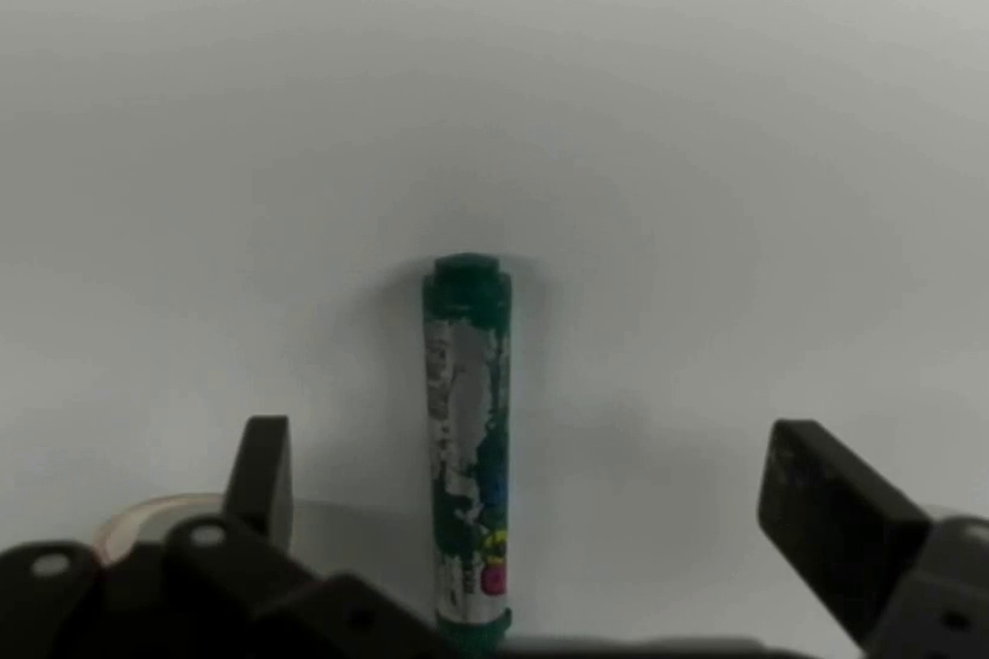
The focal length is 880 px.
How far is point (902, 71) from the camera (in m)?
0.193
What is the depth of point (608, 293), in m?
0.205
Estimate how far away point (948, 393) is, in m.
0.213
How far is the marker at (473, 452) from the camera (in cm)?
20.4
